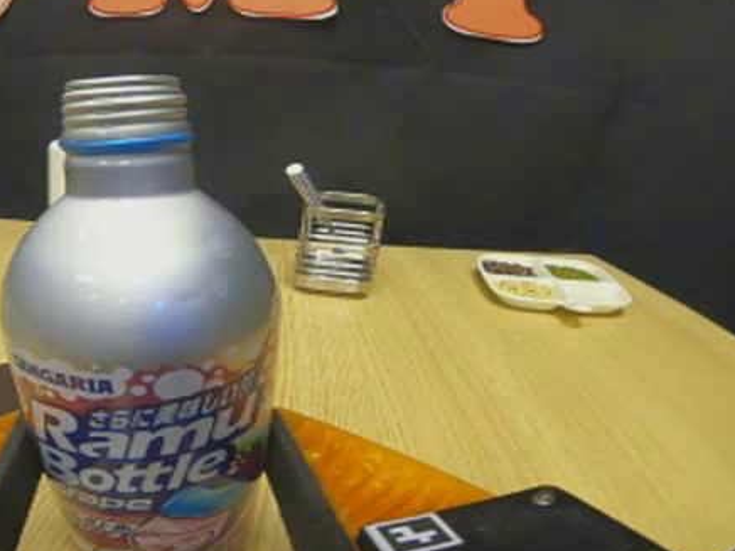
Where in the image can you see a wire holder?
(336, 243)

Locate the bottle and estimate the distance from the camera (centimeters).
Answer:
(139,342), 9.7 centimeters

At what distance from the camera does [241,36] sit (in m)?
0.70

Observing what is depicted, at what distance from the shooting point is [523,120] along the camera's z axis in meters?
0.81

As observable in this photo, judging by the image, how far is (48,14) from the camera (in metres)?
0.64

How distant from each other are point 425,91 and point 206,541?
0.75m

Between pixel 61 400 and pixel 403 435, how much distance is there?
0.24m

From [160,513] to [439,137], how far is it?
2.480 ft

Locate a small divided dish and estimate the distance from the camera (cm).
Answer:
[553,278], 63.8 cm

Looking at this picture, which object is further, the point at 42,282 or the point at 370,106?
the point at 370,106

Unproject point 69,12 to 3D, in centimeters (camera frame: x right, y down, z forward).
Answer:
(-41.2, -46.0, 64.9)

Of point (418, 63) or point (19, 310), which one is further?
point (418, 63)

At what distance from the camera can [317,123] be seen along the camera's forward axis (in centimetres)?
76.9

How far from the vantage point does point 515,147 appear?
0.82m

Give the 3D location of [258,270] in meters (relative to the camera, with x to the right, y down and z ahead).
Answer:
(-0.024, -0.001, 0.119)

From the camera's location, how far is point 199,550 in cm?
14.3

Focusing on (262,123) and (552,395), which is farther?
(262,123)

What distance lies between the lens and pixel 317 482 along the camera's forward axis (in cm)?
11.6

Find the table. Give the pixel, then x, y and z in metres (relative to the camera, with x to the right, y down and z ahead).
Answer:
(558, 391), at (0.149, 0.096, 0.385)

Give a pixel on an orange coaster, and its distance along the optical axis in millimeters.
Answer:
(391,476), 121 millimeters

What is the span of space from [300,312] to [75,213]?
0.38m

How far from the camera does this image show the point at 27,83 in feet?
2.23
